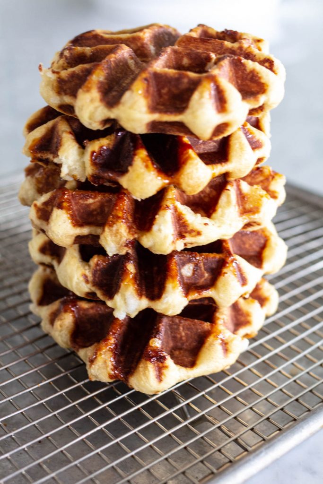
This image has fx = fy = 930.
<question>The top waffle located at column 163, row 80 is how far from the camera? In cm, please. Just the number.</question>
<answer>38.1</answer>
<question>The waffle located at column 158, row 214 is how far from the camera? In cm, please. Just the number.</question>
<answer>40.1</answer>
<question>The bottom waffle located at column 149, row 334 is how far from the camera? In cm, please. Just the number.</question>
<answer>42.6</answer>
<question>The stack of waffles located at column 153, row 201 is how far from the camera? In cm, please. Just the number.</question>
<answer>41.2</answer>
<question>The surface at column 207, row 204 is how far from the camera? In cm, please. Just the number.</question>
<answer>42.1</answer>
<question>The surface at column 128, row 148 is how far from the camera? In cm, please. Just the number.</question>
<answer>39.7</answer>
